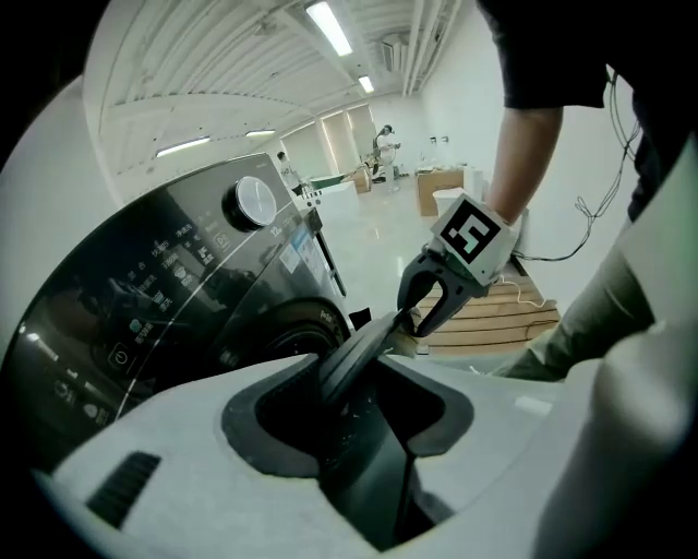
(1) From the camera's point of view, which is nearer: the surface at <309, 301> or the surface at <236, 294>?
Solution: the surface at <236, 294>
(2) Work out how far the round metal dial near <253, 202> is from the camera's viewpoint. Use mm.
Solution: 165 mm
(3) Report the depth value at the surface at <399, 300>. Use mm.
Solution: 264 mm
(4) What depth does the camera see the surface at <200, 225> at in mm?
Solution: 117 mm
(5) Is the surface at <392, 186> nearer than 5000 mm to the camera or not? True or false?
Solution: true
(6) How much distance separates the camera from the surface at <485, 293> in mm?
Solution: 168 mm
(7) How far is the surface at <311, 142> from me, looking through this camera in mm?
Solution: 4534 mm
